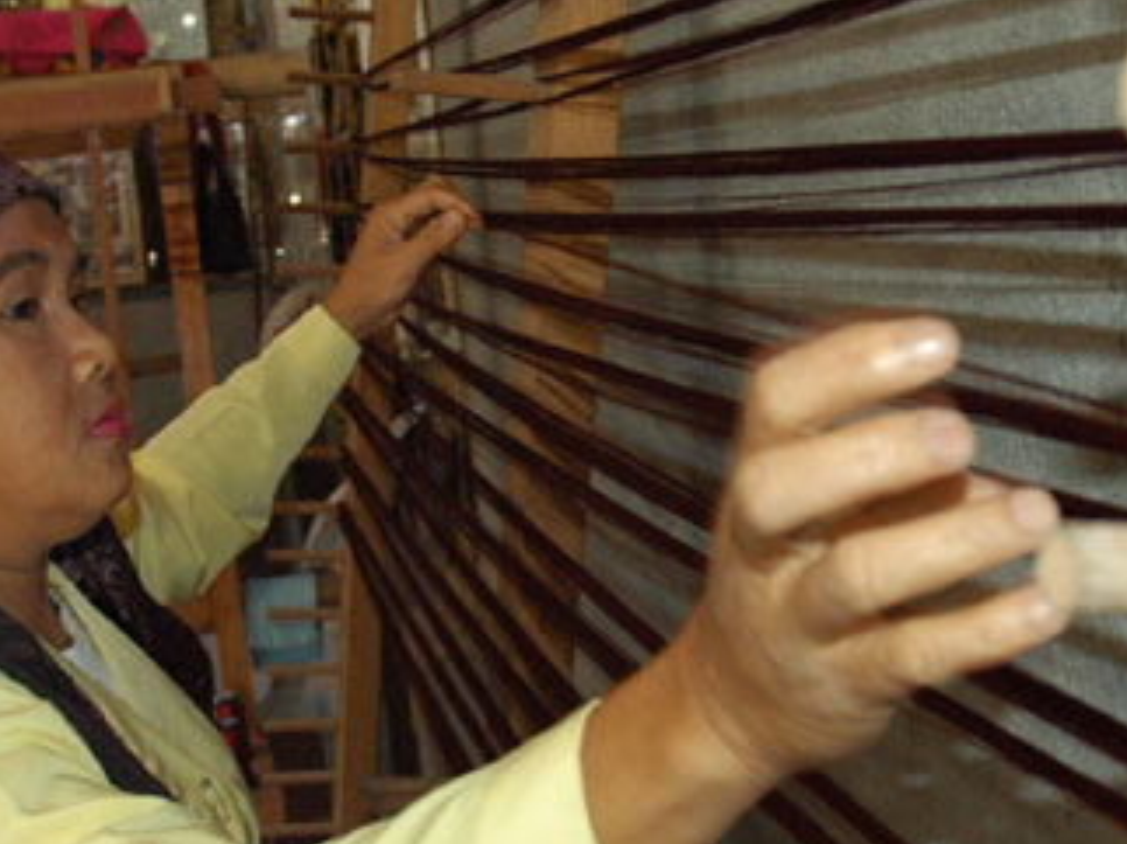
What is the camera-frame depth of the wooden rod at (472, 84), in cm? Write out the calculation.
Edges: (377, 80), (548, 92)
True size parallel to the image plane ≈ 14.9 cm
Apparent size = √((548 − 377)² + (92 − 80)²) = 171 px
Focal length ≈ 1310 px
Depth = focal length × true size ÷ apparent size = 1310 × 14.9 ÷ 171 = 114.1 cm
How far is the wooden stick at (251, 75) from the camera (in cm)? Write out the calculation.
Edges: (208, 75), (309, 70)
True size parallel to the image plane ≈ 21.0 cm
Apparent size = √((309 − 208)² + (75 − 70)²) = 101 px
Depth = focal length × true size ÷ apparent size = 1310 × 21.0 ÷ 101 = 272.4 cm
